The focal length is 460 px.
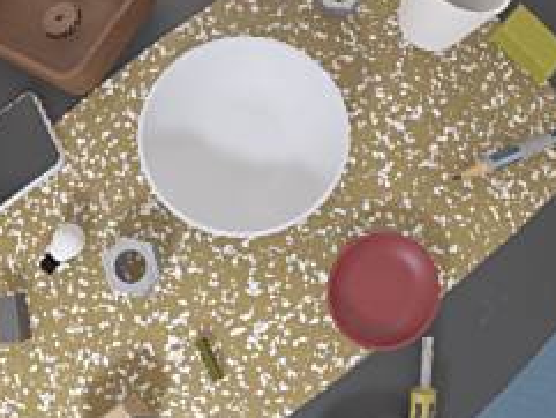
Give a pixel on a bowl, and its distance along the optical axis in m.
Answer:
[243, 137], 0.336 m

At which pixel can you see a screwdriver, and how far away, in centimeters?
(423, 398), 30.2 centimeters

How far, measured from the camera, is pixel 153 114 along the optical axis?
309 mm

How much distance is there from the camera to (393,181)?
1.112ft

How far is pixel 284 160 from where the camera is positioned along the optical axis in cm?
33.5

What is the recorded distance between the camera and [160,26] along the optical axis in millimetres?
352

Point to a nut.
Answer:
(118, 271)

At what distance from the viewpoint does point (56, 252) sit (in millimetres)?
307

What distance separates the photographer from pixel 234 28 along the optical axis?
352 mm

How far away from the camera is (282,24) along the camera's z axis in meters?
0.353

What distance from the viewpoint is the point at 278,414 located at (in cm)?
31.6

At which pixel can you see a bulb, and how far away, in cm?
[63, 248], 30.5 cm
